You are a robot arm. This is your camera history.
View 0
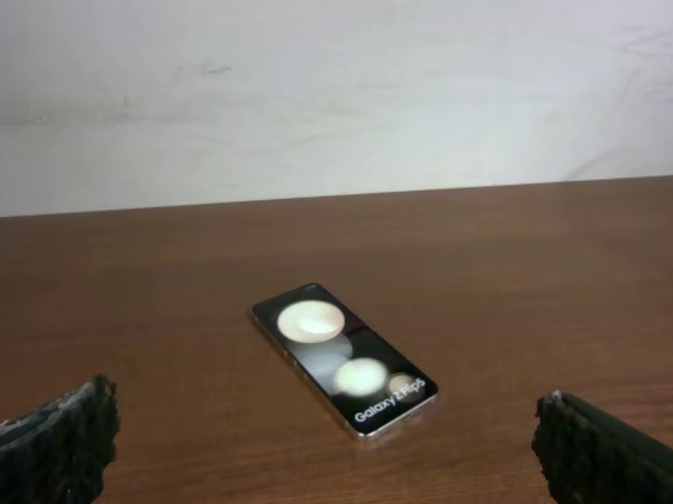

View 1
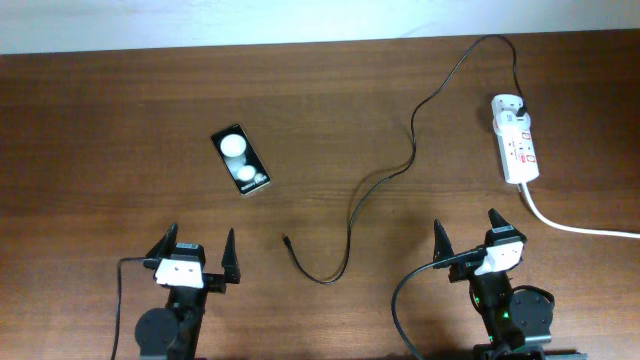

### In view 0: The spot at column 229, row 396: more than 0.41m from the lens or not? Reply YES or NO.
NO

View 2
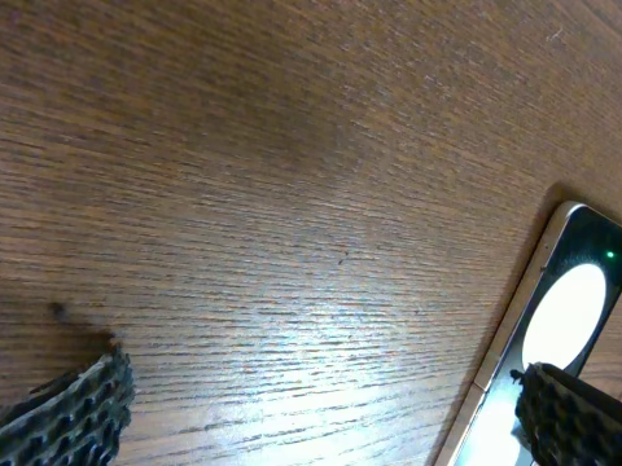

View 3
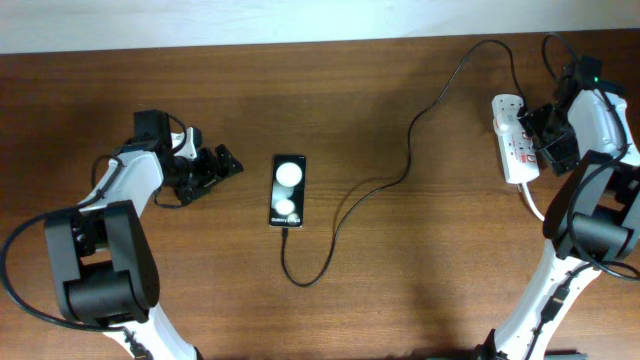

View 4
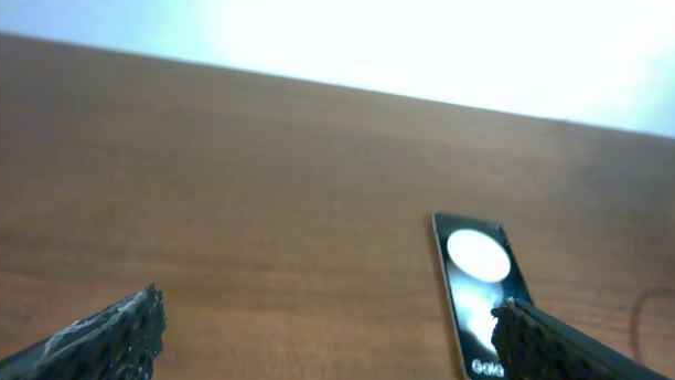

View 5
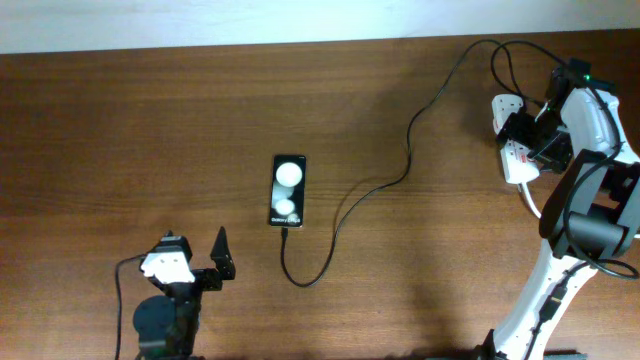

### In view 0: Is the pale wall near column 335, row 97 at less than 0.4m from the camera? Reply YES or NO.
NO

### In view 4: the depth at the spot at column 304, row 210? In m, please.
0.334m

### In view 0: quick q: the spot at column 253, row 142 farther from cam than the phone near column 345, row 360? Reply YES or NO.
YES

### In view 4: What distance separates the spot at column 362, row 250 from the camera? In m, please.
0.307m

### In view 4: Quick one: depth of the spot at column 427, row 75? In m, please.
0.582m

